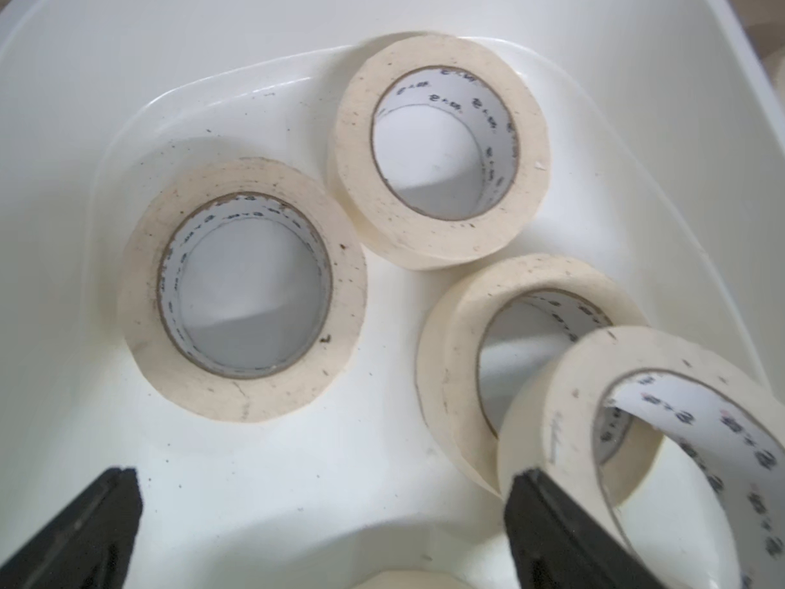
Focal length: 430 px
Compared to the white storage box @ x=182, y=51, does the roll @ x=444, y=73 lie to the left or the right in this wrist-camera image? right
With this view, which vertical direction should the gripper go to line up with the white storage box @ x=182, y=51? up
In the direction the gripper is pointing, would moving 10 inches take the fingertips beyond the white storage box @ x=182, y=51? Yes.
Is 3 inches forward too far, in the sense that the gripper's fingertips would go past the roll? No.
